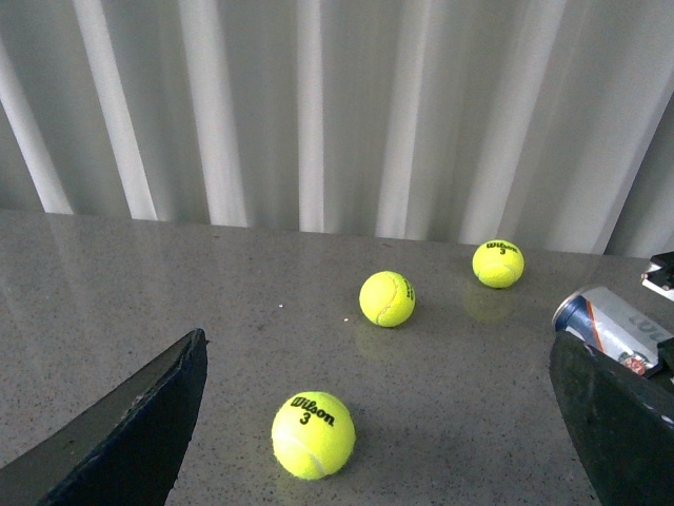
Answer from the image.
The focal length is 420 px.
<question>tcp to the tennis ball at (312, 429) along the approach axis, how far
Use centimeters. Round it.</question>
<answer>around 14 centimeters</answer>
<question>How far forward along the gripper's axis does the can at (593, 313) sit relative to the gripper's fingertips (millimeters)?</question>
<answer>around 222 millimeters</answer>
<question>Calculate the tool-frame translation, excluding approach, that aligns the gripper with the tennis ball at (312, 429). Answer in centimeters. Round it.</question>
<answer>left 3 centimeters, down 21 centimeters</answer>
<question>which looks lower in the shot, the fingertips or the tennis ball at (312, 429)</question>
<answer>the tennis ball at (312, 429)</answer>
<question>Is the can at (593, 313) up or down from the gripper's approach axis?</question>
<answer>down</answer>
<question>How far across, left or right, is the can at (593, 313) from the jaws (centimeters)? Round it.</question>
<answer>right 22 centimeters</answer>
